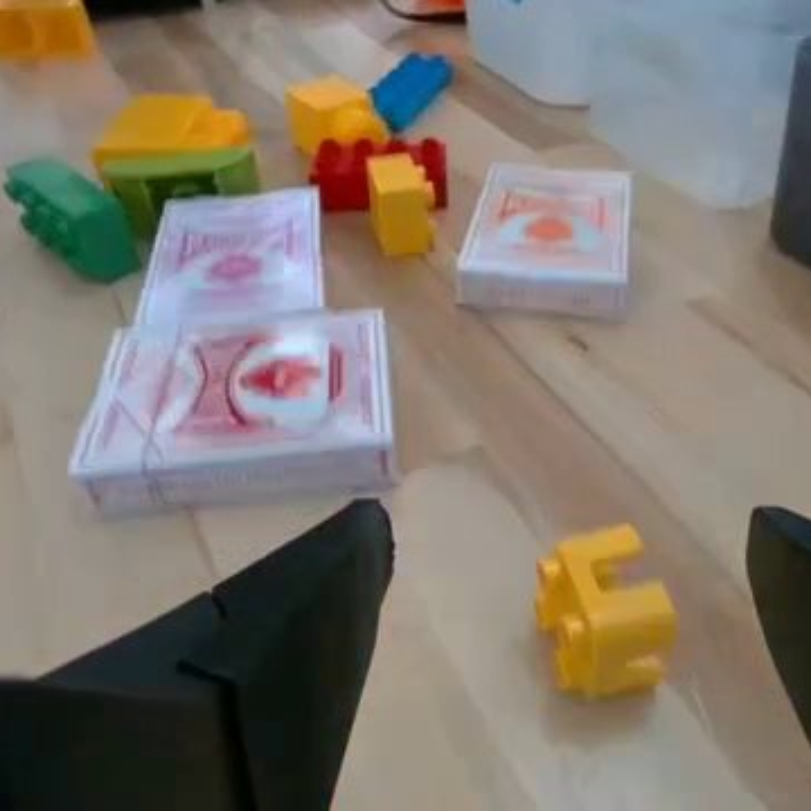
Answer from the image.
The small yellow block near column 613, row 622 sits 6 cm from the gripper's fingertips.
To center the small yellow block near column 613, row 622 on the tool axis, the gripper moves 1 cm right and 4 cm down.
